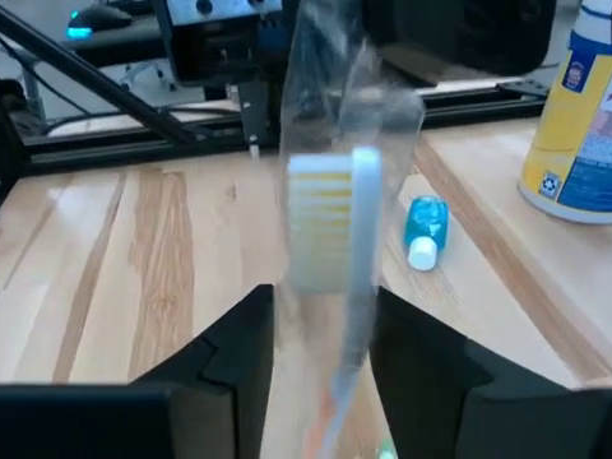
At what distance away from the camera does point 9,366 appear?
301 millimetres

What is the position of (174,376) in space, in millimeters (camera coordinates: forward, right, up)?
(60, -20, -22)

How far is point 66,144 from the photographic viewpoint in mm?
541

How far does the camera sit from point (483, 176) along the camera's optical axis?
48.8 cm

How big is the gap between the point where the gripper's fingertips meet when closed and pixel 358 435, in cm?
19.1

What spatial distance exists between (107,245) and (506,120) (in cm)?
54.8

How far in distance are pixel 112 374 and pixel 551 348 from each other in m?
0.322

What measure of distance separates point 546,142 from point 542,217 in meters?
0.075

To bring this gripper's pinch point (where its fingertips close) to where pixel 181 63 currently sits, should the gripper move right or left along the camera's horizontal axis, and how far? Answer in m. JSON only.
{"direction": "left", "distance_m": 0.056}

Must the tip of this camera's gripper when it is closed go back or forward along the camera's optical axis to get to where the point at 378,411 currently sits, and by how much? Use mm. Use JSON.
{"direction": "forward", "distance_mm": 165}

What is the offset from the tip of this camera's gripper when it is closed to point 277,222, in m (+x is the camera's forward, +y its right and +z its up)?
(0.322, -0.034, 0.026)

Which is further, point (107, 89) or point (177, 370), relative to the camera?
point (107, 89)

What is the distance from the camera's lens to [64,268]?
0.384m

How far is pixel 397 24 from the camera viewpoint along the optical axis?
0.252 ft

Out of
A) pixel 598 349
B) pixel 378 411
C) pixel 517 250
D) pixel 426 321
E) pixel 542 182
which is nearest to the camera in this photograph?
pixel 426 321

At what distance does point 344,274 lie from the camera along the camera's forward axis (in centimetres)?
9.3

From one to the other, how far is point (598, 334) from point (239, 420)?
1.136 feet

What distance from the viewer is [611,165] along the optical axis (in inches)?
14.71

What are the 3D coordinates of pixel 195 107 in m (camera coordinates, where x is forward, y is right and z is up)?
(0.651, -0.176, 0.194)

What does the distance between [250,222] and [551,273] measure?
28.1 centimetres

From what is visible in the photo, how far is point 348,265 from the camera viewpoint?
9.3 cm

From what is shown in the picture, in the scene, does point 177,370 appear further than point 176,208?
No

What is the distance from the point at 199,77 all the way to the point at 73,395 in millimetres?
164

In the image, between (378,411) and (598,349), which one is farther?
(598,349)

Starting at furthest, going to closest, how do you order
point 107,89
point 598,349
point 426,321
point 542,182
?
point 107,89 → point 542,182 → point 598,349 → point 426,321

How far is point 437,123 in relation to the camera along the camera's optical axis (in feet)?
1.922

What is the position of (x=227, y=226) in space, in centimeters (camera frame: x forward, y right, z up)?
(43.0, -8.2, 0.3)
